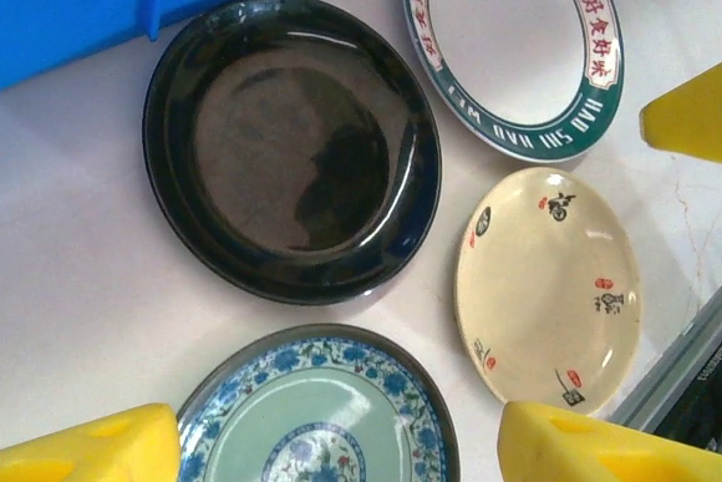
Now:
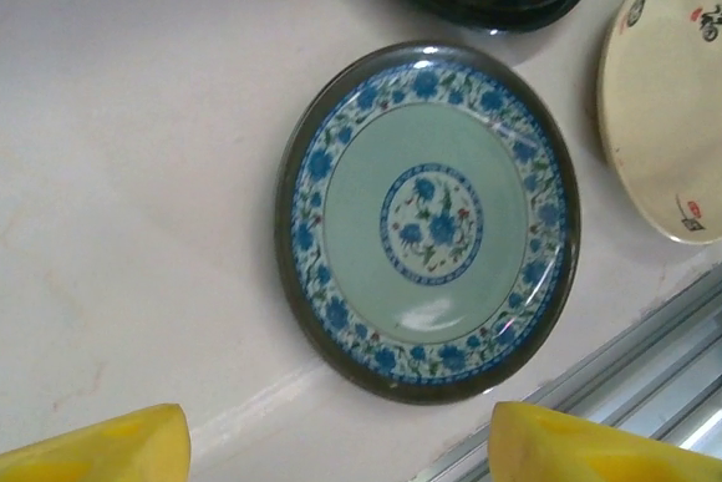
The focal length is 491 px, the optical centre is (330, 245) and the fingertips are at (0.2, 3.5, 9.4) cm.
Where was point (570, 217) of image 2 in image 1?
[446, 438]
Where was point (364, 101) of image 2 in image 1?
[226, 396]
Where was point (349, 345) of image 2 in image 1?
out of view
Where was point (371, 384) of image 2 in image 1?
out of view
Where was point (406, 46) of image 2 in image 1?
[260, 341]
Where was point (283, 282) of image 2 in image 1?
out of view
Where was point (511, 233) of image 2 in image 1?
[394, 464]
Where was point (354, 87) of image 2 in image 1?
[213, 392]
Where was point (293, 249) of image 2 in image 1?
out of view
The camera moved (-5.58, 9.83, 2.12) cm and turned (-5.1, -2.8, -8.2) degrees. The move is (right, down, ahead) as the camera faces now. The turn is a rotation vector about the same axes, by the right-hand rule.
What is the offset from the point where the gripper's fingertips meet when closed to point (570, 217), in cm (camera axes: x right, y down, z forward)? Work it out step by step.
Same point in image 1: (446, 438)
Lens distortion: small
Without the rotation = (446, 438) rotated by (5.1, 2.8, 8.2) degrees = (442, 407)
Parallax in y = 407 - 217 = 190 px
Pixels from centre = 407 - 245 = 162 px
Depth = (focal length * move down - pixels from centre * move ahead) / parallax = (491 * 9.83 - 162 * 2.12) / 190 = (4826.53 - 343.44) / 190 = 4483.09 / 190 = 23.6 cm
Right of the camera = (x - centre x) * depth / focal length = (570 - 330) * 23.6 / 491 = 11.5 cm
Down from the camera = (y - centre y) * depth / focal length = (217 - 245) * 23.6 / 491 = -1.3 cm
Offset = (right, down, depth) - fingertips = (11.5, -1.3, 23.6) - (0.2, 3.5, 9.4) = (11.3, -4.8, 14.2) cm
Between the fingers? no
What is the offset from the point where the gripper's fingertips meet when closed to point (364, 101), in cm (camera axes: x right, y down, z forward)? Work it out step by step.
Same point in image 1: (226, 396)
Lens distortion: small
Without the rotation = (226, 396) rotated by (5.1, 2.8, 8.2) degrees = (236, 334)
Parallax in y = 334 - 101 = 233 px
Pixels from centre = 334 - 245 = 89 px
Depth = (focal length * move down - pixels from centre * move ahead) / parallax = (491 * 9.83 - 89 * 2.12) / 233 = (4826.53 - 188.68) / 233 = 4637.85 / 233 = 19.9 cm
Right of the camera = (x - centre x) * depth / focal length = (364 - 330) * 19.9 / 491 = 1.4 cm
Down from the camera = (y - centre y) * depth / focal length = (101 - 245) * 19.9 / 491 = -5.8 cm
Offset = (right, down, depth) - fingertips = (1.4, -5.8, 19.9) - (0.2, 3.5, 9.4) = (1.2, -9.3, 10.5) cm
Between the fingers? no
